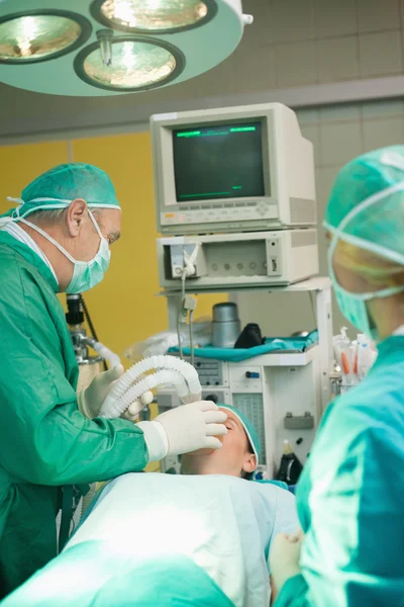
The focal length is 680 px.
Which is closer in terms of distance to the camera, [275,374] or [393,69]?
[275,374]

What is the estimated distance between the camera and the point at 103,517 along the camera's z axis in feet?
5.07

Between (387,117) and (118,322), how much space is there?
223 centimetres

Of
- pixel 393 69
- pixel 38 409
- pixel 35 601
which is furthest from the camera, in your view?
pixel 393 69

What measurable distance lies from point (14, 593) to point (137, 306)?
3.46 m

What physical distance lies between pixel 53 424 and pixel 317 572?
768 mm

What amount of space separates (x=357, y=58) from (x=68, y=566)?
12.6 feet

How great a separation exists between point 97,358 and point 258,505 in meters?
1.70

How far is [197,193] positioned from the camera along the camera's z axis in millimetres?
2740

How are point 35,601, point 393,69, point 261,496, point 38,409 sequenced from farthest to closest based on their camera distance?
point 393,69, point 261,496, point 38,409, point 35,601

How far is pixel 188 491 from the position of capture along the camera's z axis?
1.68 meters

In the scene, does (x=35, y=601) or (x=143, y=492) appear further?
(x=143, y=492)

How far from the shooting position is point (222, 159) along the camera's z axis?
2.68m

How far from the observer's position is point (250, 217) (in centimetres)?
265

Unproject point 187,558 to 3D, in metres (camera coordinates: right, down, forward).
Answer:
(-0.03, 0.53, 1.41)

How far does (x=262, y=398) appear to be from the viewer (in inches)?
107

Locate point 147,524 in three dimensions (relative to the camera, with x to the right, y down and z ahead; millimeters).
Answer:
(-121, 495, 1516)

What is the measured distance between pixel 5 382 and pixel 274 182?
4.82ft

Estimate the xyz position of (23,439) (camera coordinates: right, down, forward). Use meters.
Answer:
(-0.39, 0.30, 1.50)

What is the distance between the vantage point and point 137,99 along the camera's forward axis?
15.3 ft

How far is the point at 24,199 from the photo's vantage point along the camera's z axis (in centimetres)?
186

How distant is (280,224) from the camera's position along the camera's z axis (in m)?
2.65

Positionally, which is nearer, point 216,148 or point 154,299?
point 216,148
